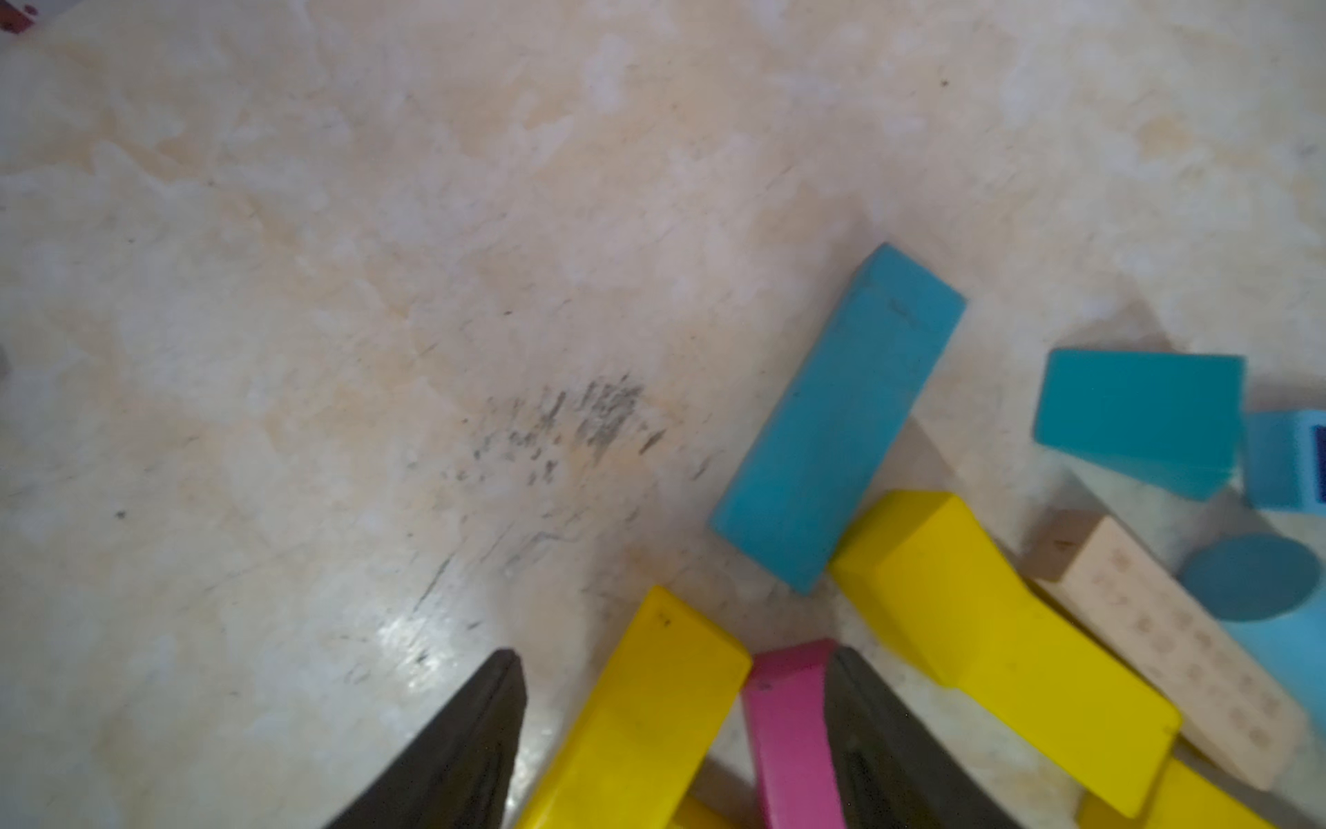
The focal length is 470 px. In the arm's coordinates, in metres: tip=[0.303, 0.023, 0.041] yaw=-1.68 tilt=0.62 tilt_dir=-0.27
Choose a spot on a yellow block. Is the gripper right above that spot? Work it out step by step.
Yellow block: at (630, 717)
Spot straight below the gripper: (662, 642)
Error right in the image ≈ -0.008 m
Error up in the image ≈ -0.016 m
Image right, in the arm's axes = (cos(yaw), sin(yaw)) = (cos(-1.68), sin(-1.68)) = (-0.109, -0.994)
Image up, in the arm's axes = (-sin(yaw), cos(yaw)) = (0.994, -0.109)
Move = error right · image right + error up · image up = -0.008 · (-0.109, -0.994) + (-0.016) · (0.994, -0.109) = (-0.015, 0.010) m
Goal = tip + move = (0.303, 0.023) + (-0.015, 0.010) = (0.288, 0.033) m
Distance to move = √((-0.015)² + 0.010²) = 0.018 m
Lined up (within 0.02 m)? 0.018 < 0.02, so yes
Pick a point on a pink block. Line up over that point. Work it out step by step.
Pink block: at (786, 717)
Spot straight below the gripper: (662, 642)
Error right in the image ≈ 0.030 m
Error up in the image ≈ -0.018 m
Image right, in the arm's axes = (cos(yaw), sin(yaw)) = (cos(-1.68), sin(-1.68)) = (-0.109, -0.994)
Image up, in the arm's axes = (-sin(yaw), cos(yaw)) = (0.994, -0.109)
Move = error right · image right + error up · image up = 0.030 · (-0.109, -0.994) + (-0.018) · (0.994, -0.109) = (-0.021, -0.028) m
Goal = tip + move = (0.303, 0.023) + (-0.021, -0.028) = (0.282, -0.005) m
Distance to move = √((-0.021)² + (-0.028)²) = 0.035 m
Already lined up (within 0.02 m)? 0.035 ≥ 0.02, so no
